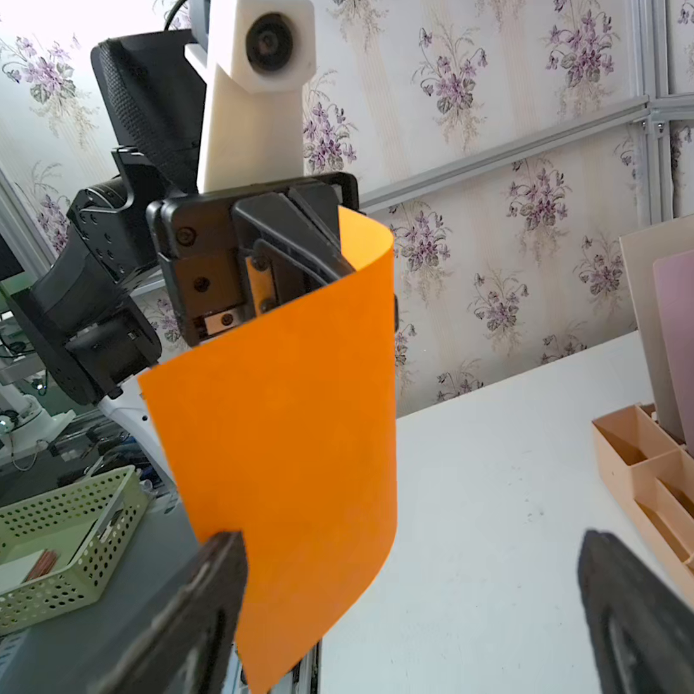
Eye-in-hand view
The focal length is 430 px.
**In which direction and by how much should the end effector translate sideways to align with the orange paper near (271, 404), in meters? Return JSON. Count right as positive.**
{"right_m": -0.033}

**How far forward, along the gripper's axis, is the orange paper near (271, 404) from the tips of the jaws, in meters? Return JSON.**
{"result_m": 0.020}

